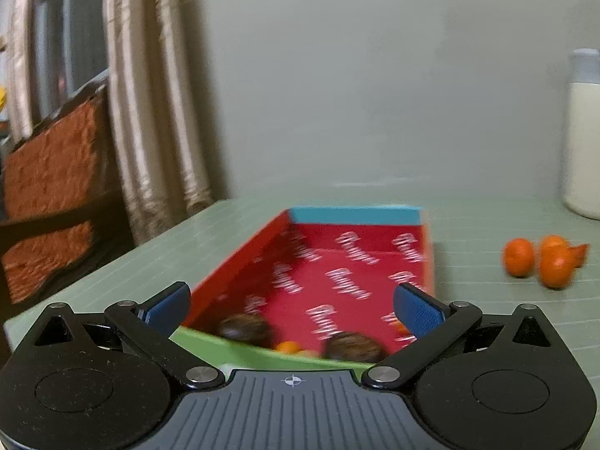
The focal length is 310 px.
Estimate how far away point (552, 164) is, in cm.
42.1
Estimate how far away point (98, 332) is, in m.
0.077
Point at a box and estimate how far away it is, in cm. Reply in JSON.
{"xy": [322, 272], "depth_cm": 33.5}
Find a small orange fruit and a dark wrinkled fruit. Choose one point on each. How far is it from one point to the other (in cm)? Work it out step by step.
Small orange fruit: pixel (518, 257), depth ~ 24.8 cm
Dark wrinkled fruit: pixel (250, 329), depth ~ 22.0 cm
Gap across the image ~ 25.9 cm
Depth gap = 24.8 - 22.0 = 2.8 cm
Straight-line distance = sqrt(gap across the image**2 + depth gap**2) = sqrt(25.9**2 + 2.8**2) = 26.1 cm
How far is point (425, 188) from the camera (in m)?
0.554
